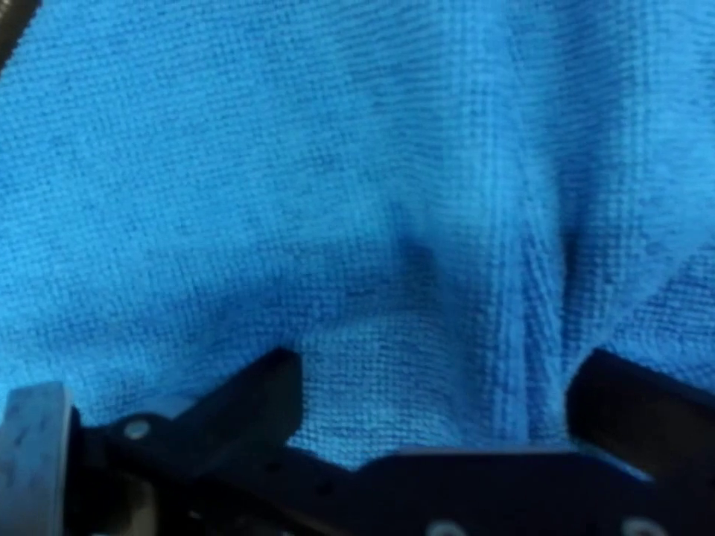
depth of the spot at x=25, y=239
Use meters. Tell me briefly.
Somewhere near 0.141 m.
Distance of the spot at x=25, y=239 relative to the spot at x=106, y=349 in meters? Tell me briefly.
roughly 0.036 m
Estimate the camera's range to the spot at x=433, y=455. Use meters. Tell me briefly.
About 0.084 m.
Hey, which is nearer the camera, the spot at x=246, y=400 or the spot at x=255, y=152? Answer in a sentence.
Pretty sure it's the spot at x=246, y=400.
Checking: how far is the spot at x=106, y=349 from my camera right now in meters? Tell me briefly.
Estimated at 0.148 m.
How far back from the lens is the spot at x=579, y=385 in meters? Tell me briefly.
Around 0.132 m.
Are the camera and the spot at x=148, y=450 less than 0.04 m apart?
no
